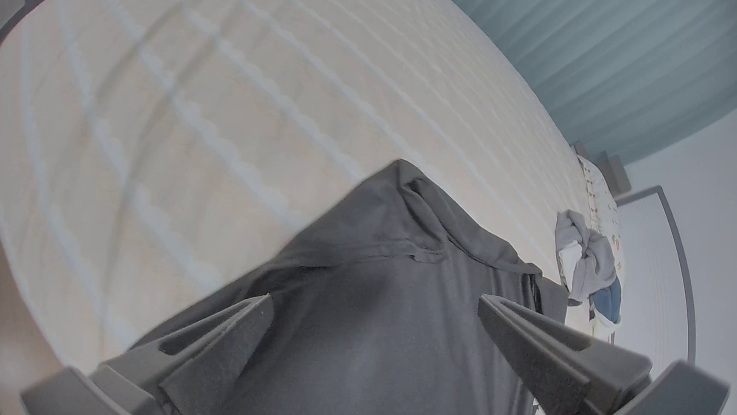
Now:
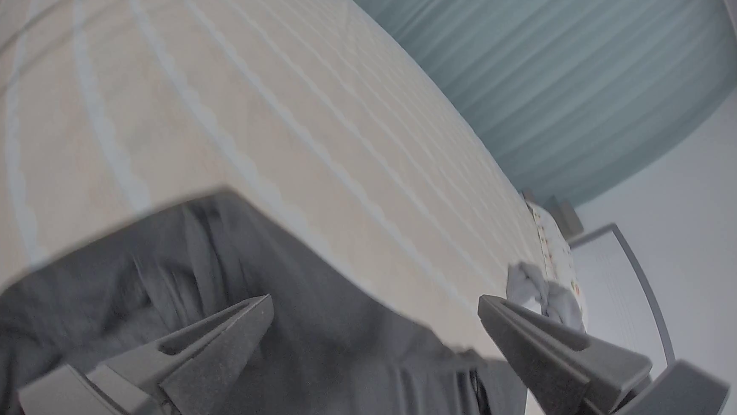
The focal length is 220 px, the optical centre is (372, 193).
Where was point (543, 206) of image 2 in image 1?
[593, 162]
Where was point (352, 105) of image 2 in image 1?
[442, 83]
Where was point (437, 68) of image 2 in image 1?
[489, 20]
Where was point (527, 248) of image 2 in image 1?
[575, 199]
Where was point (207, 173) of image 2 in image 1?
[385, 150]
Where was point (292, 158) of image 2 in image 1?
[423, 134]
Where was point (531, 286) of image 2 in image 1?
[575, 231]
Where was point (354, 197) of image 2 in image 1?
[460, 158]
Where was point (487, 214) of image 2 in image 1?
[542, 167]
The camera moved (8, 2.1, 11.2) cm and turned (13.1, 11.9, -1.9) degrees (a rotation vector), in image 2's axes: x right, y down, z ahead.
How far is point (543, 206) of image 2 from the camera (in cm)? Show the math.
Match in image 1: (593, 162)
Lens distortion: too large to triangulate
Depth by eye ≈ 139.8 cm
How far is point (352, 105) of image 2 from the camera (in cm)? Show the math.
Match in image 1: (442, 83)
Lens distortion: too large to triangulate
Depth by eye ≈ 30.8 cm
